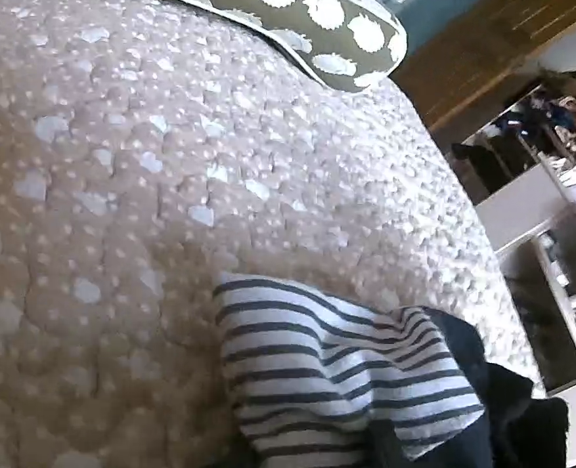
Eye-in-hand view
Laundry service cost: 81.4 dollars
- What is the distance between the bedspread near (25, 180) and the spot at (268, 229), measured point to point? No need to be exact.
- 115 mm
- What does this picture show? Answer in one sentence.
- A striped piece of cloth lies on a bed with a spotted cover, near a pillow with large pale dots.
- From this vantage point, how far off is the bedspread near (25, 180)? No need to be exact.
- 128 mm
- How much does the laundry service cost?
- 81.4 dollars
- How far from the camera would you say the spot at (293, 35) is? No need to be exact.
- 339 mm
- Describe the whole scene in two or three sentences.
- The view looks across a bed with a brownish cover scattered with pale spots. A white and dark striped cloth lies bunched up near the bottom, next to some black material, and a dark pillow with big pale dots is at the top. Off the right side of the bed, there are some blurry things in the background.
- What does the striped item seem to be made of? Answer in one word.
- Fabric
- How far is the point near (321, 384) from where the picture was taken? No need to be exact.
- 104 mm
